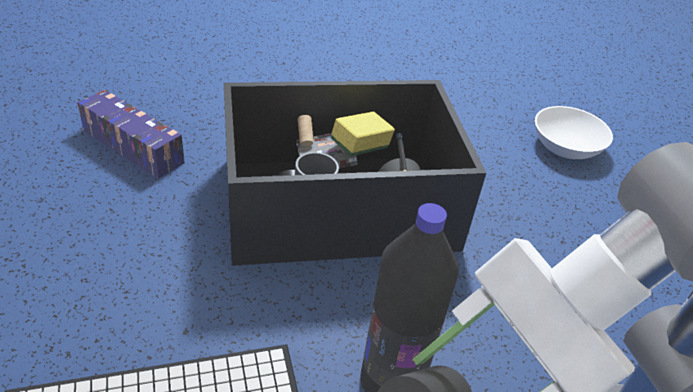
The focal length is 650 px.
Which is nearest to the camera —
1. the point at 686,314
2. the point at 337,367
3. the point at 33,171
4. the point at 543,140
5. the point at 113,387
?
the point at 686,314

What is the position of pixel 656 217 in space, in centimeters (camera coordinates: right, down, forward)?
(26.1, 1.8, 54.4)

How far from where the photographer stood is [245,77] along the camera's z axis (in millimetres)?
1422

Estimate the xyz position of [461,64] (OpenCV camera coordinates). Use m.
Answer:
(0.275, -0.314, 1.547)

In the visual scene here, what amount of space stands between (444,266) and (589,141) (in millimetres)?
770

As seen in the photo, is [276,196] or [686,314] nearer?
[686,314]

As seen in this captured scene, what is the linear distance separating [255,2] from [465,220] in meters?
0.96

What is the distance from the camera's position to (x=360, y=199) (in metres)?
0.96

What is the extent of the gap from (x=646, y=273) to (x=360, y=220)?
49.7 cm

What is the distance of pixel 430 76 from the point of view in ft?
4.90

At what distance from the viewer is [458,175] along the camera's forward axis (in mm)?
960

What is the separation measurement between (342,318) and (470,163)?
307 mm

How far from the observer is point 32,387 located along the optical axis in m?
0.81

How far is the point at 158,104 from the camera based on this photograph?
131.4 centimetres

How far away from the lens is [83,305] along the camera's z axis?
92.9cm

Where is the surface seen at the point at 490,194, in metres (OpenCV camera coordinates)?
(0.266, -0.002, 1.195)

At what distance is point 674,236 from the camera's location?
1.729ft

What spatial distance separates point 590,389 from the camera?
0.57m

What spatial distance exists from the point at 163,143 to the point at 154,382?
44.3cm

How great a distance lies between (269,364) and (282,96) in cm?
46.7

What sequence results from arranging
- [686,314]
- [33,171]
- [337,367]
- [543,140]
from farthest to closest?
[543,140] → [33,171] → [337,367] → [686,314]

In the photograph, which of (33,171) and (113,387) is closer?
(113,387)

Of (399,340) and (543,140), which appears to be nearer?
(399,340)
